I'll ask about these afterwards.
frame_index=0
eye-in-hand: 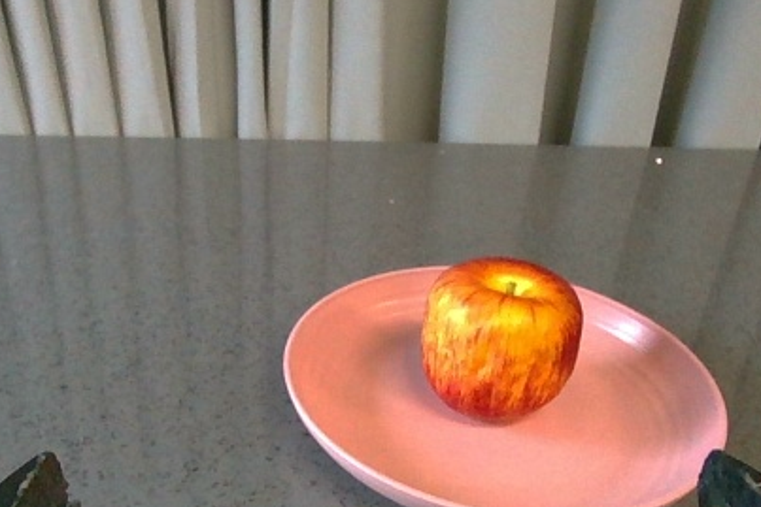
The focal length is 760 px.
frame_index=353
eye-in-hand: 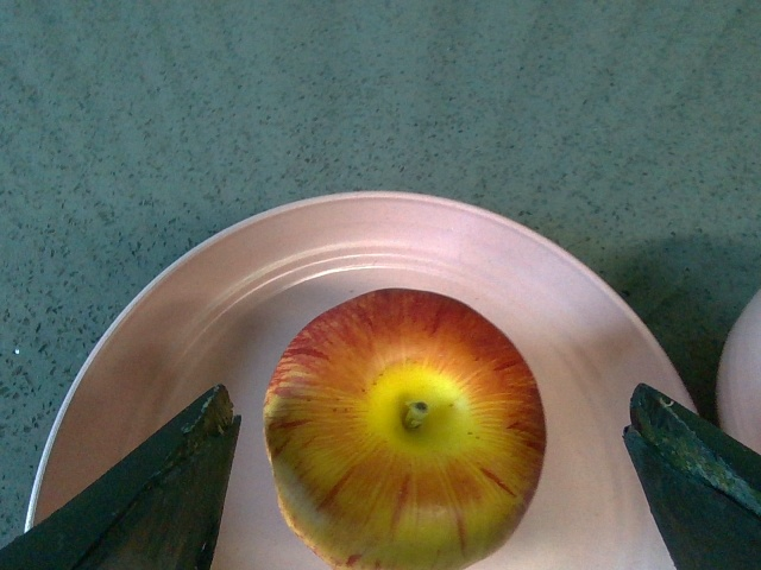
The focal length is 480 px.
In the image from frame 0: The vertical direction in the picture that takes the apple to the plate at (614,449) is down.
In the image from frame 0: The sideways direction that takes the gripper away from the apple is left.
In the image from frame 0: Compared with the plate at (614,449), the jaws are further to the left in the image.
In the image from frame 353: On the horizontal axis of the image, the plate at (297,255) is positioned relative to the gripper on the left.
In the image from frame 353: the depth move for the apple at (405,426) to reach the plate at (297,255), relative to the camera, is farther
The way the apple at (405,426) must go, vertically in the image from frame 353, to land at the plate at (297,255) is up.
